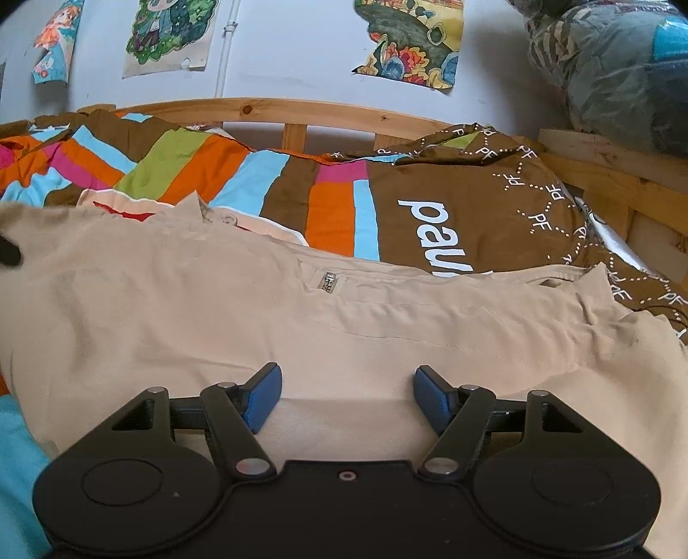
camera range to point (x=444, y=35): 53cm
closest to lens, point (x=289, y=176) or point (x=395, y=95): point (x=289, y=176)
3D dist point (x=289, y=176) to point (x=541, y=130): 60cm
